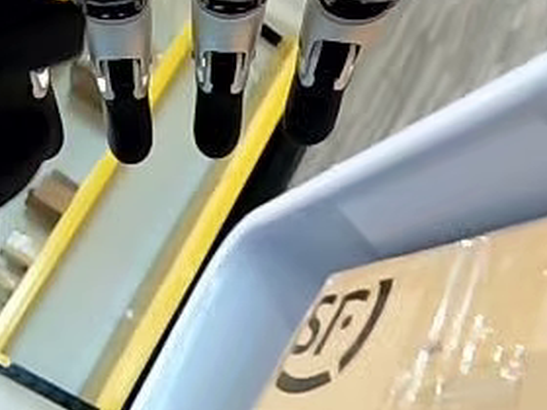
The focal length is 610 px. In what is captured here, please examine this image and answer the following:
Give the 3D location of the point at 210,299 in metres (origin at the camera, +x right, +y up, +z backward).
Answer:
(-0.044, -0.065, -0.414)

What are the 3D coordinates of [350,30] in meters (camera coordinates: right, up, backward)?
(0.017, 0.040, -0.151)

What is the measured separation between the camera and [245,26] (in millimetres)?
159

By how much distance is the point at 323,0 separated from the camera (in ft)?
0.474

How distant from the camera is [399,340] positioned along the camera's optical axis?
26.6 cm

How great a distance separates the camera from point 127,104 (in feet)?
0.569

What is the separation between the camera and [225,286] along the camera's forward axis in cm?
41.6

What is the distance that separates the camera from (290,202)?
0.386 m

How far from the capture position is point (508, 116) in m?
0.258

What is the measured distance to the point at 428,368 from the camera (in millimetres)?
246

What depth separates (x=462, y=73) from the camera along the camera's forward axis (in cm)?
102.8
